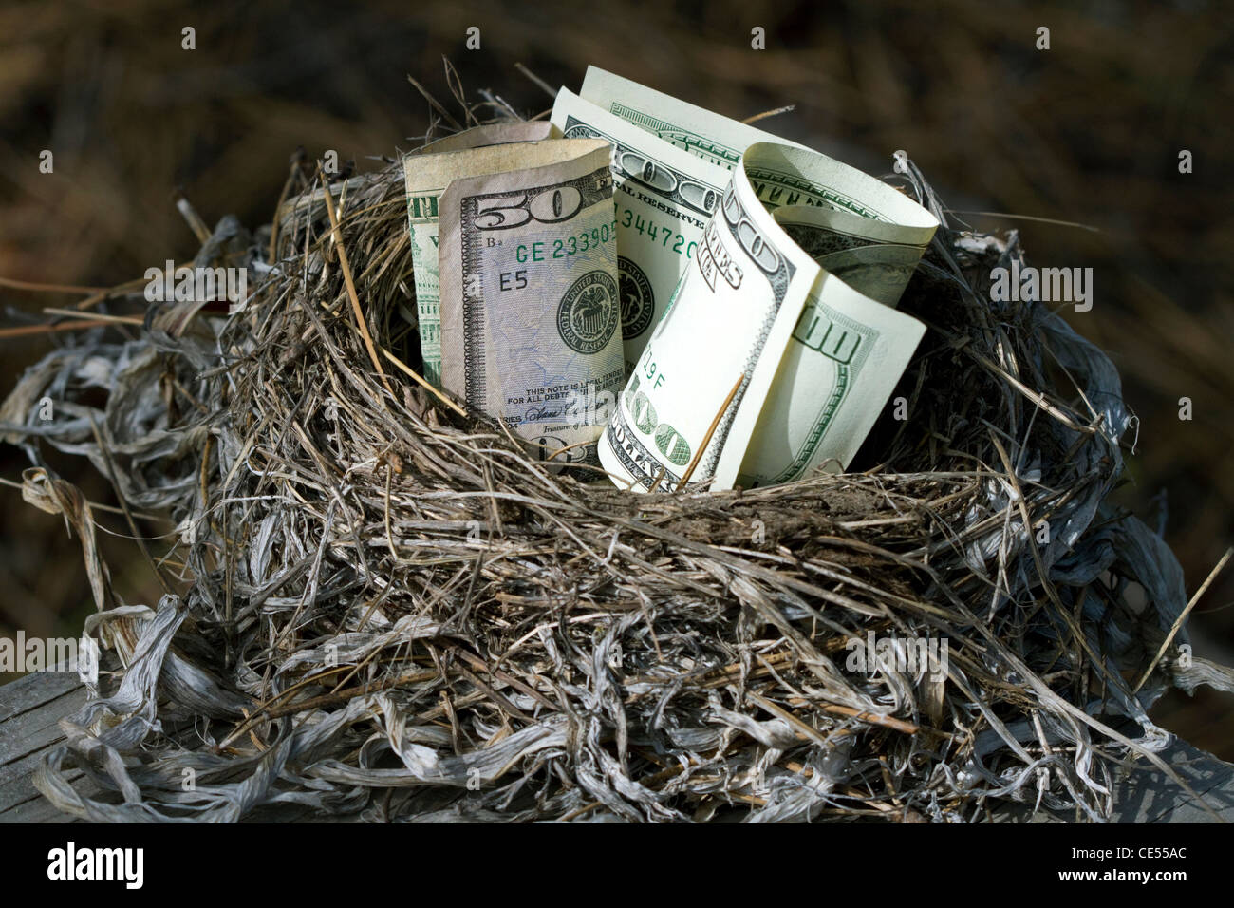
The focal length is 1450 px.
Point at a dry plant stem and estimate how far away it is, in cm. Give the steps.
Pixel: (349, 282)
Endpoints: (317, 163), (391, 395)
Size in pixels = √((391 - 317)² + (395 - 163)²) = 244 px
True size ≈ 5.4 cm
Distance = focal length × true size / size in pixels = 1450 × 5.4 / 244 = 32.1 cm
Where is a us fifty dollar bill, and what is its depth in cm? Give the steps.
Pixel: (534, 294)
Endpoints: (530, 143), (542, 457)
Size in pixels = √((542 - 530)² + (457 - 143)²) = 314 px
True size ≈ 6.4 cm
Distance = focal length × true size / size in pixels = 1450 × 6.4 / 314 = 29.6 cm
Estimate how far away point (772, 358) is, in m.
0.27
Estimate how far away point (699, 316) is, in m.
0.28
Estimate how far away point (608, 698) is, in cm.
25.0
